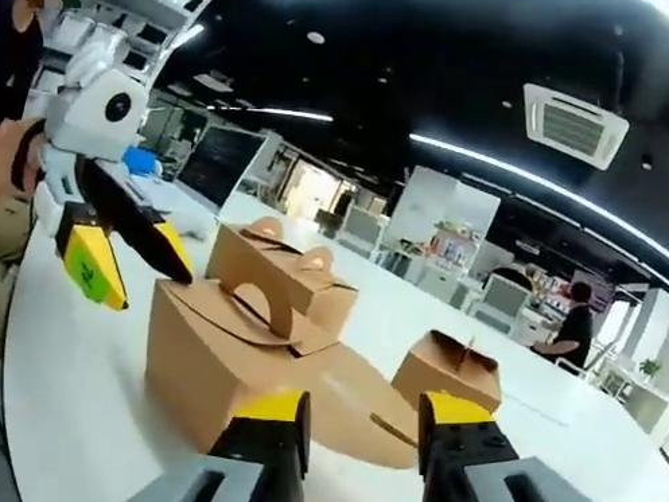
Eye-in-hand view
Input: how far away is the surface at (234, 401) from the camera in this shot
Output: 0.11 meters.
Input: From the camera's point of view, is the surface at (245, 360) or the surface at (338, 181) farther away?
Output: The surface at (338, 181).
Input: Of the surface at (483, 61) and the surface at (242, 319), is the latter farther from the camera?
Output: No.
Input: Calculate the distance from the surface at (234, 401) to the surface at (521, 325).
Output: 2.96 meters.
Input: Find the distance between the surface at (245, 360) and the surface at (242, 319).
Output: 0.03 meters.
